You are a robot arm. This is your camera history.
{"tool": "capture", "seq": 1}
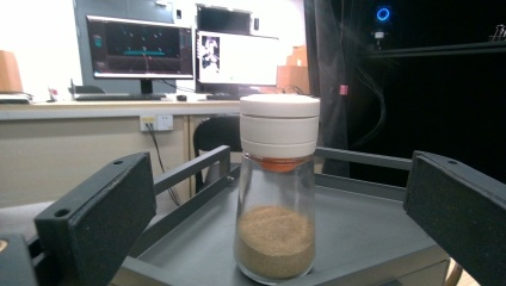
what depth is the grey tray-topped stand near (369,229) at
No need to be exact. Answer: Roughly 27cm from the viewpoint.
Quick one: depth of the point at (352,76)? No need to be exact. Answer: Depth: 149cm.
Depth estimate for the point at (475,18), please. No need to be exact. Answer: Maybe 102cm.
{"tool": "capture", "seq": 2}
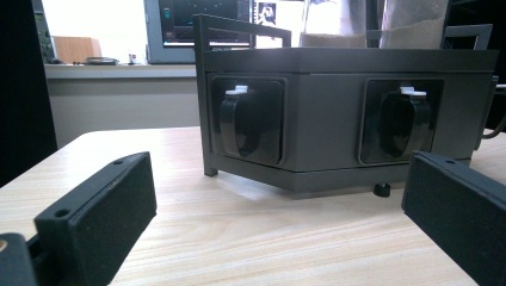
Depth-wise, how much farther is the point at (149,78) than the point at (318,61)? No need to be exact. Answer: About 125cm.
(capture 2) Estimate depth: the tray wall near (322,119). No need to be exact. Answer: Estimated at 24cm.
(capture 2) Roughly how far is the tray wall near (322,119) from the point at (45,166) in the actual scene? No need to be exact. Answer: It's about 38cm.
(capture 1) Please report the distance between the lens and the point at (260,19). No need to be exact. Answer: Estimated at 330cm.
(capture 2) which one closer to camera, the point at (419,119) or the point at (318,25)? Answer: Going with the point at (419,119).
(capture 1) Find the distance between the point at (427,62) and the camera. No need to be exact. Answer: The point at (427,62) sits about 124cm away.
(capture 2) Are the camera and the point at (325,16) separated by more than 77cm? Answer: no
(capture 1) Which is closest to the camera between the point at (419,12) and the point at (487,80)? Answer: The point at (487,80) is closer.
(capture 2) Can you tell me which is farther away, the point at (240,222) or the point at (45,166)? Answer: I'd go with the point at (45,166).
